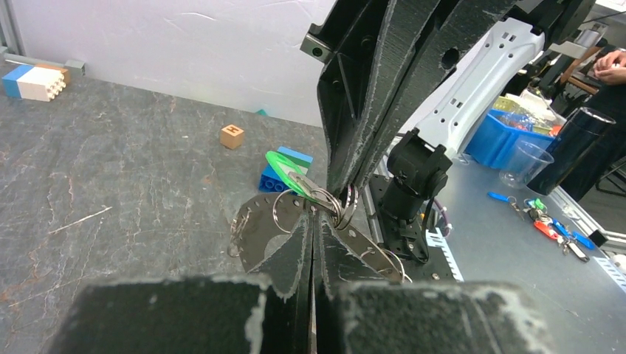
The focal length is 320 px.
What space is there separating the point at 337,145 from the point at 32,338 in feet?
1.077

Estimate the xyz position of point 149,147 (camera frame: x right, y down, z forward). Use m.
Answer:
(-0.278, -0.051, 0.525)

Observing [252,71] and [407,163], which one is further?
[252,71]

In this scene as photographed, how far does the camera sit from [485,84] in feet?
1.408

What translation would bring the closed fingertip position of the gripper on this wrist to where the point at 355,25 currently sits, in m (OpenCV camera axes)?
(0.021, -0.095, 0.009)

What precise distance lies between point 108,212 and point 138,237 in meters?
0.057

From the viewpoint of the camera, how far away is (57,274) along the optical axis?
0.327m

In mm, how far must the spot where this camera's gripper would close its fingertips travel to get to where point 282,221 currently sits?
22

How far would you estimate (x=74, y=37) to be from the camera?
642mm

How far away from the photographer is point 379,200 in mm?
559

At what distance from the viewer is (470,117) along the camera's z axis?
43.8cm

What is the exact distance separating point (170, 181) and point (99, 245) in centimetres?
13.7

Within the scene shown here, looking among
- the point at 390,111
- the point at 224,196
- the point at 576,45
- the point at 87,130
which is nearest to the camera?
the point at 390,111

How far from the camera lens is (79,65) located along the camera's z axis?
2.164 feet

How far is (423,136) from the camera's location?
0.462 meters

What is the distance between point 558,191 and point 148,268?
0.930 meters

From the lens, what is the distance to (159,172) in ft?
1.593

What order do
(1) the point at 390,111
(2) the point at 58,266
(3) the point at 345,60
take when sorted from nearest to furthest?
(1) the point at 390,111 → (3) the point at 345,60 → (2) the point at 58,266

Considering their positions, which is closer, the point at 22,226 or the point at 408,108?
the point at 408,108

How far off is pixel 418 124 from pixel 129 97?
54.7 centimetres

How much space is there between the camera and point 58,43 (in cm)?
64.7

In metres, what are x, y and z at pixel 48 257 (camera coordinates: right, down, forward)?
(-0.289, 0.085, 0.339)

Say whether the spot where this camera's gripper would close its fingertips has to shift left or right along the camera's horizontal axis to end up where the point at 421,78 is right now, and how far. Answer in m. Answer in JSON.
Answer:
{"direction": "right", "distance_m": 0.047}

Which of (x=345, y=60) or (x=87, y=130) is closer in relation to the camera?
(x=345, y=60)

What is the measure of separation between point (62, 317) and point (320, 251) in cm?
33.2

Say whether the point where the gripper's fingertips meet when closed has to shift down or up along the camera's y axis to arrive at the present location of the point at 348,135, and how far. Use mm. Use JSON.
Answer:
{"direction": "up", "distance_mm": 39}

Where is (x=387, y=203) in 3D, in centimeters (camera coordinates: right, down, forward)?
(11.5, 4.2, 53.0)
